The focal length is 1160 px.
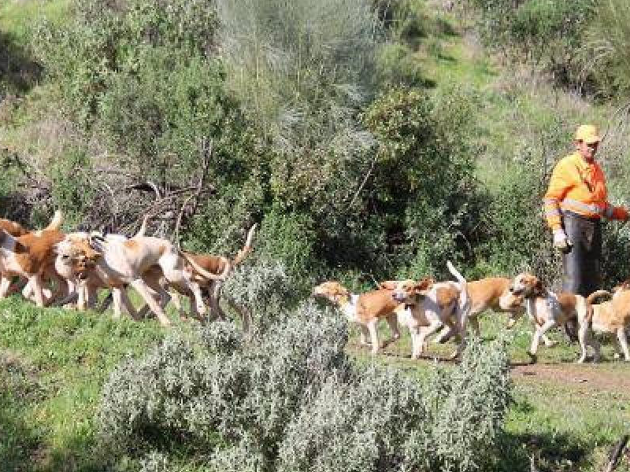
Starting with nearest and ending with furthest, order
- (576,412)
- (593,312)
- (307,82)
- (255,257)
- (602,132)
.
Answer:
(576,412) → (593,312) → (255,257) → (307,82) → (602,132)

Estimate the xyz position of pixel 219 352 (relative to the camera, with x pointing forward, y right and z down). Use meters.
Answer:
(11.57, -0.95, 1.16)

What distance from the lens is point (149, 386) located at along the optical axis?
10761mm

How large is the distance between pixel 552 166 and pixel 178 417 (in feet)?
33.7

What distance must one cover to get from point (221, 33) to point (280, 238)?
6115 mm

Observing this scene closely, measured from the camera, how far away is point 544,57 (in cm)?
2763

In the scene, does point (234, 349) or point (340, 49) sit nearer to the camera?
point (234, 349)

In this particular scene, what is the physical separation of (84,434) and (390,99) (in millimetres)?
9599

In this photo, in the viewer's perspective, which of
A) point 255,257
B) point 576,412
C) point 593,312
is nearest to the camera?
point 576,412

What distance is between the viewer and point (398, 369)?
1186cm

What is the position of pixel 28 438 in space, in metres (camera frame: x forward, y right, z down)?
(10.98, -2.69, 1.91)

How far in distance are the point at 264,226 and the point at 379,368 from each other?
23.8 feet

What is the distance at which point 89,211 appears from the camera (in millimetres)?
19157

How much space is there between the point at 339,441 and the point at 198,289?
4.19 m

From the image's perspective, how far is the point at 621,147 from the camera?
23001 mm

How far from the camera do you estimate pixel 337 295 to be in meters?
13.7

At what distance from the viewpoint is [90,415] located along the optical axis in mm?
11127

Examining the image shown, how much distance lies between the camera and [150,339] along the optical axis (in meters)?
12.3

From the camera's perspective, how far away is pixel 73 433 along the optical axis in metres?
10.9

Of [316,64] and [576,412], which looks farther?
[316,64]

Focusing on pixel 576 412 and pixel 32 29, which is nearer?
pixel 576 412

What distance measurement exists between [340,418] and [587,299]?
4.63 meters

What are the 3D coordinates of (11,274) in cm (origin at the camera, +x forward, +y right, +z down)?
(1391, -362, 45)
